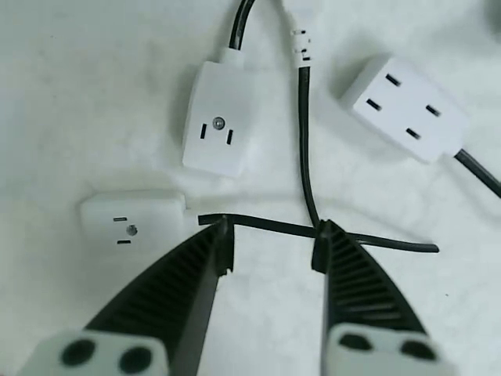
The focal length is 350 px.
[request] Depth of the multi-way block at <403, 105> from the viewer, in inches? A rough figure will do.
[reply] 6 inches
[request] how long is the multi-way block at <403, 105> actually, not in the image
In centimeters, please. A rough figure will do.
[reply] 6 centimeters
